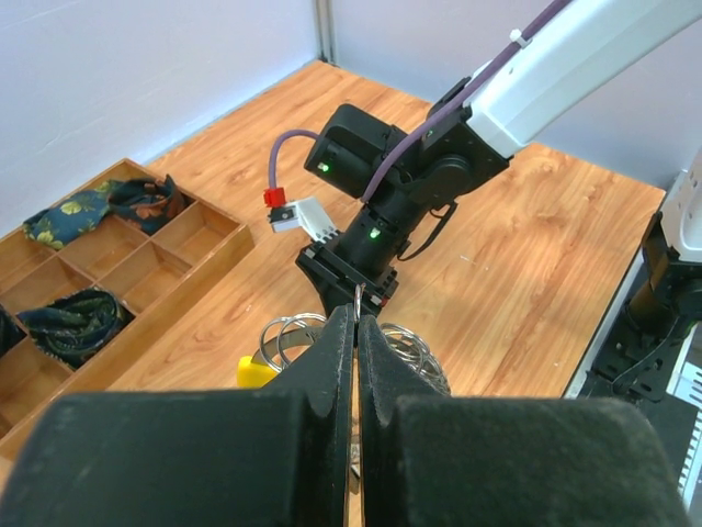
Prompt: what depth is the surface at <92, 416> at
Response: roughly 0.033 metres

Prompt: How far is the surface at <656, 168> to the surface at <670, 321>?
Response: roughly 0.363 metres

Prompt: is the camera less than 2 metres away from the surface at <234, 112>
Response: yes

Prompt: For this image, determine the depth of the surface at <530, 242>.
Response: roughly 0.586 metres

